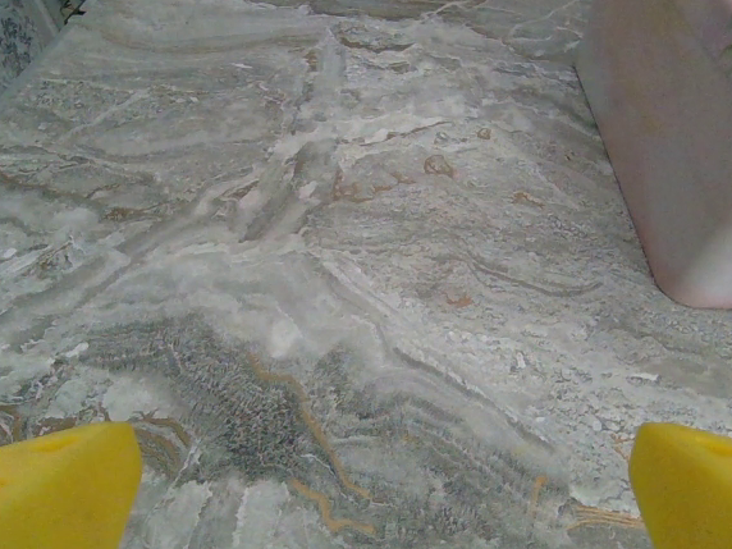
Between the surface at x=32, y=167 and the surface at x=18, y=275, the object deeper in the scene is the surface at x=32, y=167.
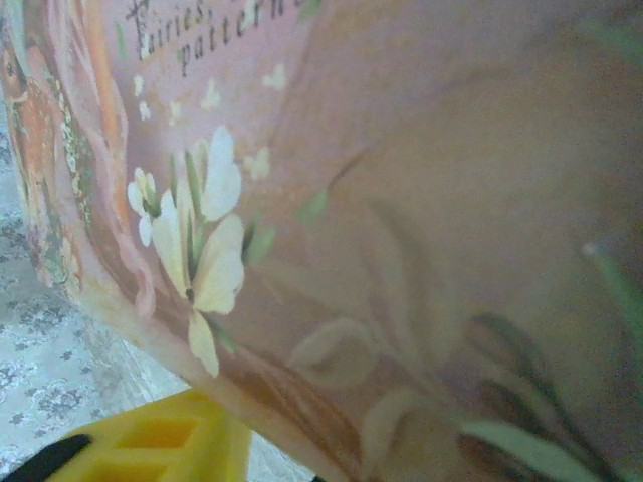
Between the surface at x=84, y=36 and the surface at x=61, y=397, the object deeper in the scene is the surface at x=61, y=397.
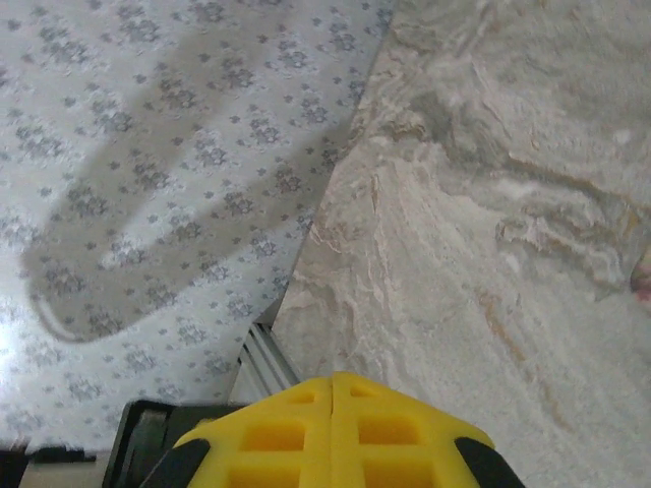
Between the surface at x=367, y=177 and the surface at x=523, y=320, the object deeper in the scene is the surface at x=367, y=177.
